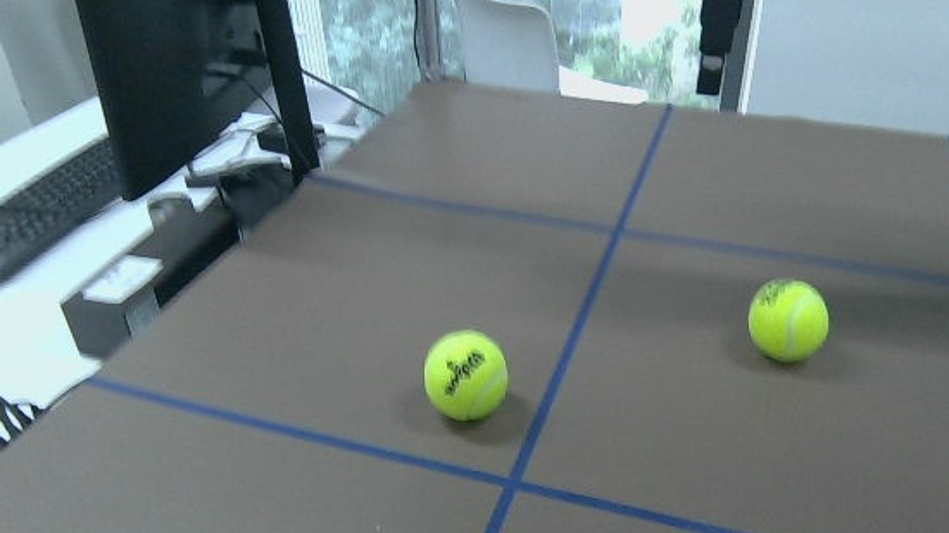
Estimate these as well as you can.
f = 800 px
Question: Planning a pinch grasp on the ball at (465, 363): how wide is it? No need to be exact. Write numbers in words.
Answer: Sixty-seven millimetres

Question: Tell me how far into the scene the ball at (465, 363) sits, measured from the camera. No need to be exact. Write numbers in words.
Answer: Six hundred twenty-nine millimetres

